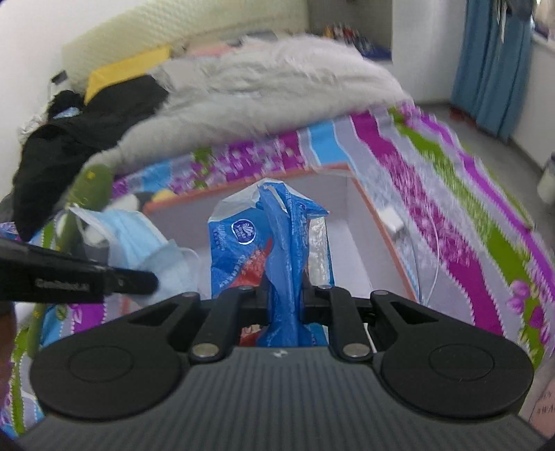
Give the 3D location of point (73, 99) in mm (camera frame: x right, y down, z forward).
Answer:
(-1487, -815, 1249)

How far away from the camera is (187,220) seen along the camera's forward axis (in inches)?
14.93

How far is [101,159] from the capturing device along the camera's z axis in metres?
0.522

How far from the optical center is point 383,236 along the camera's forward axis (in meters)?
0.270

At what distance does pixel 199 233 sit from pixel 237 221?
249mm

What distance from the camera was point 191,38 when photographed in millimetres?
1362

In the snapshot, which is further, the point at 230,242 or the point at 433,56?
the point at 433,56

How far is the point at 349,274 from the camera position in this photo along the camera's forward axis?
0.361 meters

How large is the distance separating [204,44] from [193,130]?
1.318 metres

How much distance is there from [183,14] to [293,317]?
6.198ft

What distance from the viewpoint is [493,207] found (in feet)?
1.312

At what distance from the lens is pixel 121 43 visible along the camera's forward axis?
48.20 inches

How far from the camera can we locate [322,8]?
1.396m

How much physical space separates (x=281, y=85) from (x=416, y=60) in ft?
4.536

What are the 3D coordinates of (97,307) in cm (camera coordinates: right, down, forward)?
(-33.6, 17.0, 35.9)

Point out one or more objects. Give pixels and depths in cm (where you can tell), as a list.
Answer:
- pale duvet (271,90): 69.1 cm
- mask (142,236)

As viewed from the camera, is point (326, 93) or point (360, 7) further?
point (360, 7)
